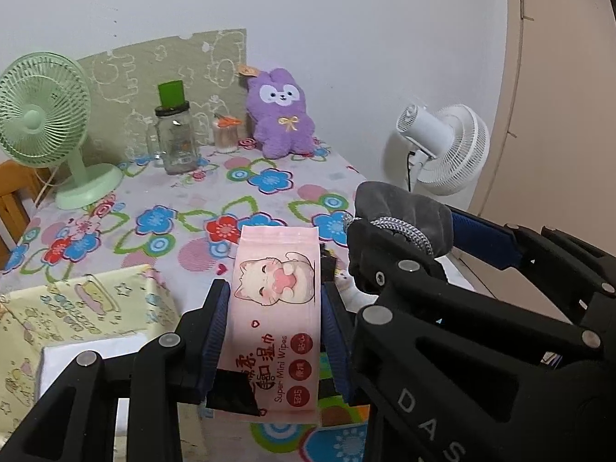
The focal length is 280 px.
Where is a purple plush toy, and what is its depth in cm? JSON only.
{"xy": [277, 108], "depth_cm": 58.0}
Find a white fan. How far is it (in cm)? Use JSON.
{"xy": [450, 141], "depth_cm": 66.4}
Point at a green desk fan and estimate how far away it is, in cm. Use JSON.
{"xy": [42, 112], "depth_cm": 32.7}
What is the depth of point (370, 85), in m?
0.73
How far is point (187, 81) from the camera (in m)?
0.59
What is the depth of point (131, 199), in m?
0.50
